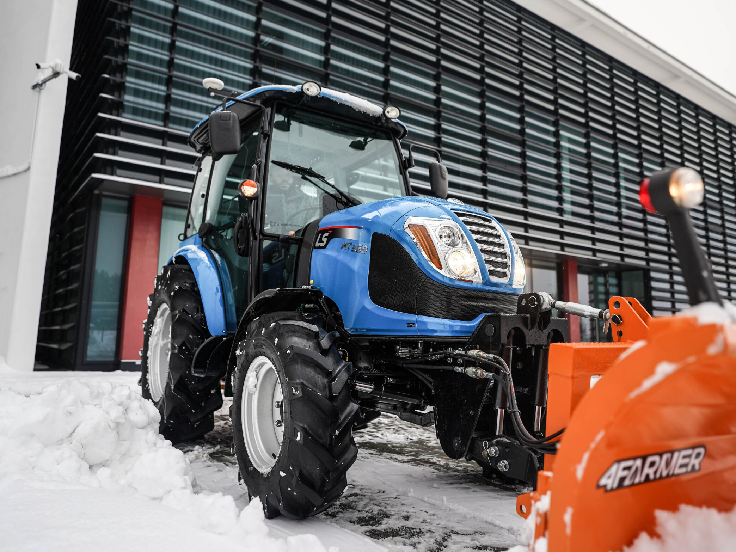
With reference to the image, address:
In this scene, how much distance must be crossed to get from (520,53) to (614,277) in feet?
20.1

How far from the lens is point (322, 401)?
7.49ft

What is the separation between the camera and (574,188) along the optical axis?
12529mm

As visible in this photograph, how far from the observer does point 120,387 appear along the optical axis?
334 cm

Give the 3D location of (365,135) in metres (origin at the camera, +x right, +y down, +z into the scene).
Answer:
(-0.01, -0.93, 3.58)

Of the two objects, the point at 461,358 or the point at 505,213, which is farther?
the point at 505,213

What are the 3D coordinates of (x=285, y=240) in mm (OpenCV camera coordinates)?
(-474, -203, 3149)

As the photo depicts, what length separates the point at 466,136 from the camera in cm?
1084

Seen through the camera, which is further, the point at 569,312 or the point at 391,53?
the point at 391,53

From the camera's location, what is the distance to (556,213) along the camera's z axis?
11.9m

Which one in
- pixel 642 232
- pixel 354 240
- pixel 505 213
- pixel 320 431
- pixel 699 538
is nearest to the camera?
pixel 699 538

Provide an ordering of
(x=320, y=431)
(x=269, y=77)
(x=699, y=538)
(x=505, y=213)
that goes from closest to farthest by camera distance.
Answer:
(x=699, y=538) < (x=320, y=431) < (x=269, y=77) < (x=505, y=213)

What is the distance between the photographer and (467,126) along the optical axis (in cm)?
1098

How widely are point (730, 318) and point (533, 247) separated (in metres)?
10.4

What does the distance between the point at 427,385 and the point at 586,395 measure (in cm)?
170

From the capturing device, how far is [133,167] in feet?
24.3

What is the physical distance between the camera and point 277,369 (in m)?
2.47

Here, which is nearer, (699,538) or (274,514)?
(699,538)

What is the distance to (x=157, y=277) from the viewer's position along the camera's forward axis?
4.53 m

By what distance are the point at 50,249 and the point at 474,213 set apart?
913cm

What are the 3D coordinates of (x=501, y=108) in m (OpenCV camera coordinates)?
(2.92, -3.65, 11.60)

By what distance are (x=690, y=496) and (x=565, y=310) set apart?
1.08m

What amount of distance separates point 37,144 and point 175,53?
7.91 ft
